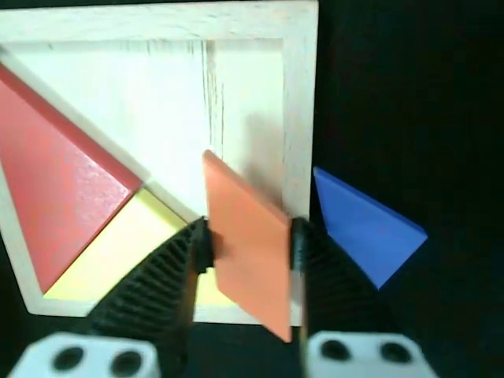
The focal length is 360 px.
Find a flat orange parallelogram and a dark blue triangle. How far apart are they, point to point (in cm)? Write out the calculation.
Flat orange parallelogram: at (248, 252), depth ≈ 12.3 cm
Dark blue triangle: at (358, 224), depth ≈ 13.1 cm
Difference across the image ≈ 4.1 cm
Depth difference = 13.1 − 12.3 = 0.8 cm
Total distance = √(difference across the image² + depth difference²) = √(4.1² + 0.8²) = 4.2 cm
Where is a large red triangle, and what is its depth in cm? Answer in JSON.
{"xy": [55, 181], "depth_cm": 13.3}
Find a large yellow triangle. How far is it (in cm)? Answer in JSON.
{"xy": [127, 252], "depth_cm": 14.6}
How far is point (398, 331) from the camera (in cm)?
8.1
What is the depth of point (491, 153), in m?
0.123
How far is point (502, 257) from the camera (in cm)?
13.7
